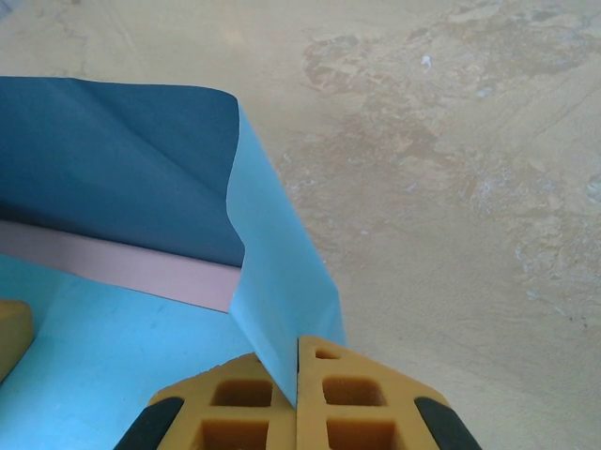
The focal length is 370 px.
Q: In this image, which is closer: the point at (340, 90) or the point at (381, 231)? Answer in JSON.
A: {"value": "point at (381, 231)"}
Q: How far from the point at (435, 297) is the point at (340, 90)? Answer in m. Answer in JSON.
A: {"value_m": 0.21}
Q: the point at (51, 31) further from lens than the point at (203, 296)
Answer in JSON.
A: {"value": true}
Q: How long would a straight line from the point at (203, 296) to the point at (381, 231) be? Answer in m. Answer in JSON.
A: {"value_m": 0.19}
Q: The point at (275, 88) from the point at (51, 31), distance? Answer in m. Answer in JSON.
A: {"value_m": 0.34}
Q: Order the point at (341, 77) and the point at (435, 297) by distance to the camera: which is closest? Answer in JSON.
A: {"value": "point at (435, 297)"}
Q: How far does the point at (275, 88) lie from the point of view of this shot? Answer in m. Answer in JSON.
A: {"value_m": 0.36}
